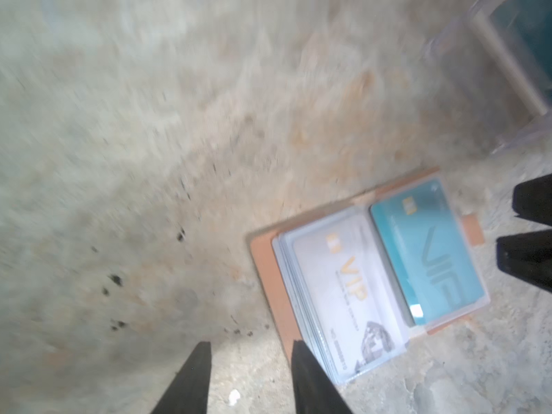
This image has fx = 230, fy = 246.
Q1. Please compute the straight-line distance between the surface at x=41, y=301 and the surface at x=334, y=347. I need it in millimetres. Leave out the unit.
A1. 182

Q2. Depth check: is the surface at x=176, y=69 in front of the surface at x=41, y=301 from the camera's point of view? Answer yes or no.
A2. no

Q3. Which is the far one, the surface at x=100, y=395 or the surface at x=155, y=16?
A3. surface at x=155, y=16

